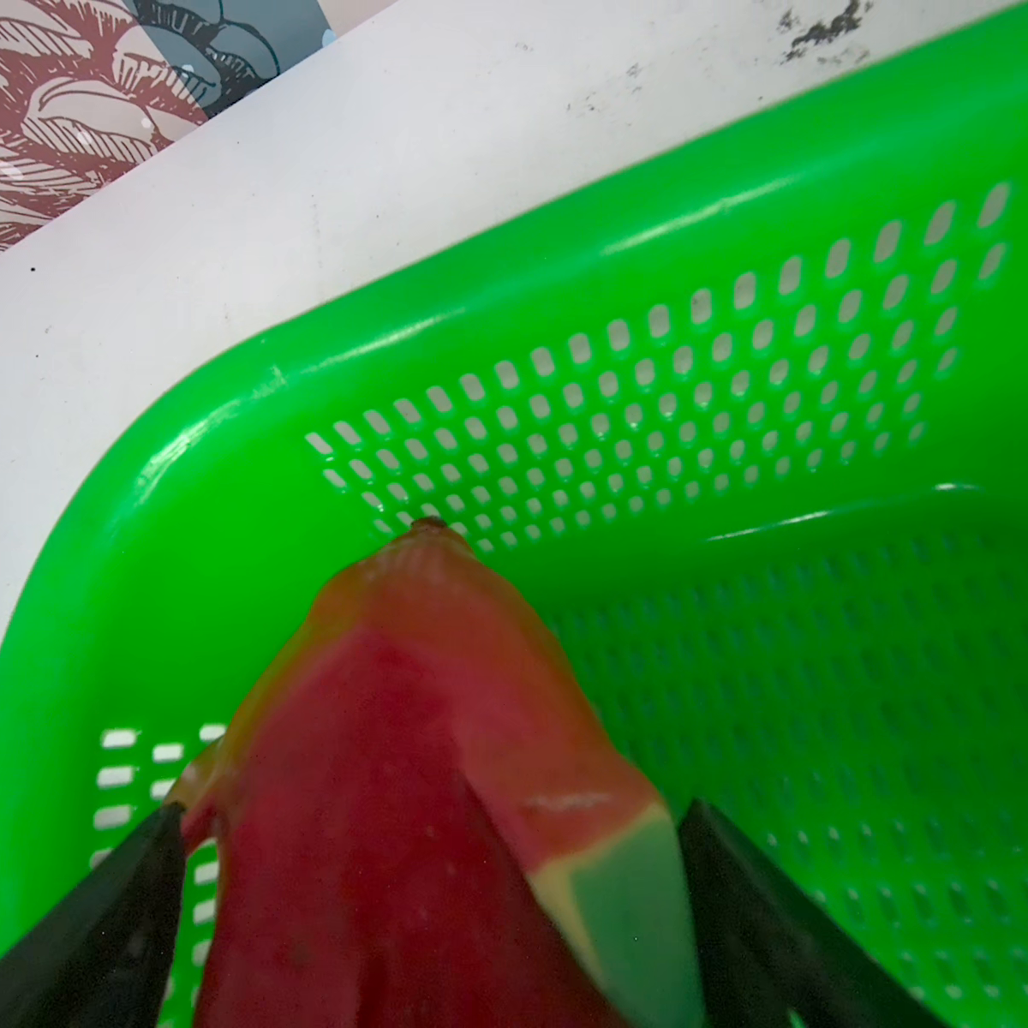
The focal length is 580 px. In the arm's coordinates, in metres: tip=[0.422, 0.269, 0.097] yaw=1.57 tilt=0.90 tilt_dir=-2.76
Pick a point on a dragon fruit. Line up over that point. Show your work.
Dragon fruit: at (398, 803)
Going straight down, the gripper lands at: (429, 834)
Error right in the picture ≈ 0.005 m (measured parallel to the ground, though from here the point appears left of the landing spot)
Error up in the picture ≈ 0.007 m
Picture right, in the arm's axes = (cos(yaw), sin(yaw)) = (cos(1.57), sin(1.57)) = (0.001, 1.000)
Picture up, in the arm's axes = (-sin(yaw), cos(yaw)) = (-1.000, 0.001)
Move = error right × picture right + error up × picture up = 0.005 × (0.001, 1.000) + 0.007 × (-1.000, 0.001) = (-0.007, 0.005) m
Target = tip + move = (0.422, 0.269) + (-0.007, 0.005) = (0.415, 0.274) m
Distance to move = √((-0.007)² + 0.005²) = 0.009 m
Lined up already (within 0.02 m)? 0.009 < 0.02, so yes
